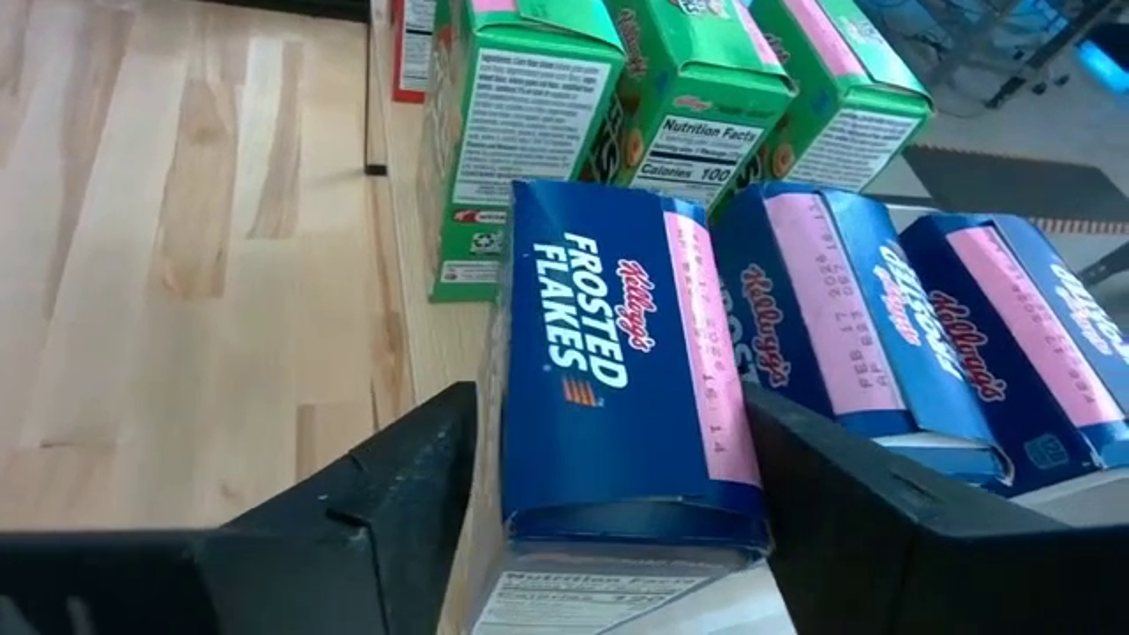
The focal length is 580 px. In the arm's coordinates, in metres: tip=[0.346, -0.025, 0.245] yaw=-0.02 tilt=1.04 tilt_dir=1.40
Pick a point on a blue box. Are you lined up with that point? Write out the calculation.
Blue box: pixel (840, 343)
Going straight down, the gripper lands at: (615, 415)
Error right in the picture ~ 0.041 m
Error up in the picture ~ 0.013 m
Picture right, in the arm's axes = (cos(yaw), sin(yaw)) = (cos(-0.02), sin(-0.02)) = (1.000, -0.020)
Picture up, in the arm's axes = (-sin(yaw), cos(yaw)) = (0.020, 1.000)
Move = error right * picture right + error up * picture up = 0.041 * (1.000, -0.020) + 0.013 * (0.020, 1.000) = (0.041, 0.012) m
Goal = tip + move = (0.346, -0.025) + (0.041, 0.012) = (0.387, -0.013) m
Length of the move = sqrt(0.041**2 + 0.012**2) = 0.043 m
Lined up (within 0.02 m)? 0.043 >= 0.02, so no
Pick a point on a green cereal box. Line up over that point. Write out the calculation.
Green cereal box: pixel (526, 53)
Going straight down, the gripper lands at: (615, 415)
Error right in the picture ~ -0.024 m
Error up in the picture ~ 0.092 m
Picture right, in the arm's axes = (cos(yaw), sin(yaw)) = (cos(-0.02), sin(-0.02)) = (1.000, -0.020)
Picture up, in the arm's axes = (-sin(yaw), cos(yaw)) = (0.020, 1.000)
Move = error right * picture right + error up * picture up = -0.024 * (1.000, -0.020) + 0.092 * (0.020, 1.000) = (-0.022, 0.092) m
Goal = tip + move = (0.346, -0.025) + (-0.022, 0.092) = (0.324, 0.067) m
Length of the move = sqrt((-0.022)**2 + 0.092**2) = 0.095 m
Already lined up (within 0.02 m)? 0.095 >= 0.02, so no
